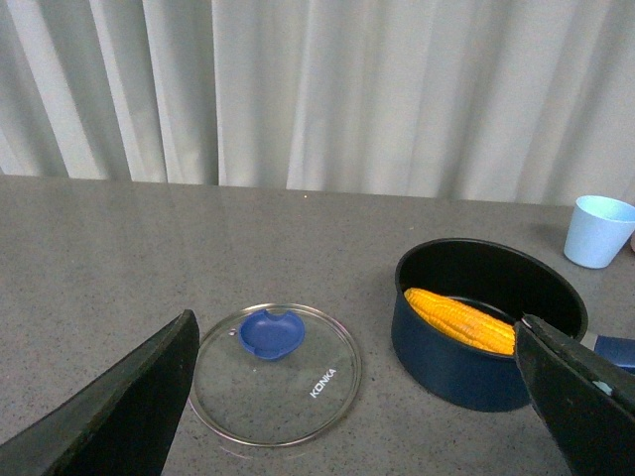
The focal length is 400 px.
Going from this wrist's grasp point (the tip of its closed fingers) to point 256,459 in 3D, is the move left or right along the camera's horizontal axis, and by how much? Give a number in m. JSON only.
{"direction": "left", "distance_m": 0.056}

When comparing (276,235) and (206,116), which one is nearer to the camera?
(276,235)

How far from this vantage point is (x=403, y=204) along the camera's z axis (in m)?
0.702

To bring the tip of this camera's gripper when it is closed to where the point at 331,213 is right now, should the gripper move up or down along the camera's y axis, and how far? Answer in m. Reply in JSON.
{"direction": "up", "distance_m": 0.072}

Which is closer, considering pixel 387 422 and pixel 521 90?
pixel 387 422

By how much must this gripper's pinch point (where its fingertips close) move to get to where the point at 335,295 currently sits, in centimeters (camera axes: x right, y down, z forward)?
(1.5, 4.1, 38.3)

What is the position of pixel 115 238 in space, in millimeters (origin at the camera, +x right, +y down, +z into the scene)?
(-301, -8, 592)

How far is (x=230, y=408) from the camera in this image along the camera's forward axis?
345 millimetres

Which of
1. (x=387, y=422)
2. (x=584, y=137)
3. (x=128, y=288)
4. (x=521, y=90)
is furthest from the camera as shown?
(x=584, y=137)

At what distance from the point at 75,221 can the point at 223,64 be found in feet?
1.132

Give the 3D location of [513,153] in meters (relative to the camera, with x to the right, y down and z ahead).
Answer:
(0.334, -0.154, 0.665)

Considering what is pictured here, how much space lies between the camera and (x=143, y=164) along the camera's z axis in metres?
0.711

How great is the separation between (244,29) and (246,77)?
0.227 feet

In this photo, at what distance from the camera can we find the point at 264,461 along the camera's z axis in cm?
30.7

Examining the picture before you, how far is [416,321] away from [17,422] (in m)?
0.350

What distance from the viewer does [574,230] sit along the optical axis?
54.3 centimetres

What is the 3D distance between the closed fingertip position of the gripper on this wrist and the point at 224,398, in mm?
292

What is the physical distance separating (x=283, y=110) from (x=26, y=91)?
0.467m

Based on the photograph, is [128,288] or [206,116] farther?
[206,116]

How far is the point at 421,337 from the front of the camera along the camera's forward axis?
0.340 metres

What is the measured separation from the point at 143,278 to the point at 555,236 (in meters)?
0.610

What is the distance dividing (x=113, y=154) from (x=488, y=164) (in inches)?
27.12

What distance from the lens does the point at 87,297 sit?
47.4 centimetres

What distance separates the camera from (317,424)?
0.334 meters

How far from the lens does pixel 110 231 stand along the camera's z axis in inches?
23.99

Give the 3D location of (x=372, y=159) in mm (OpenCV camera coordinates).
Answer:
(100, -150, 699)

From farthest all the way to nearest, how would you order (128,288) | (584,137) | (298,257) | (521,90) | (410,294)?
(584,137) → (521,90) → (298,257) → (128,288) → (410,294)
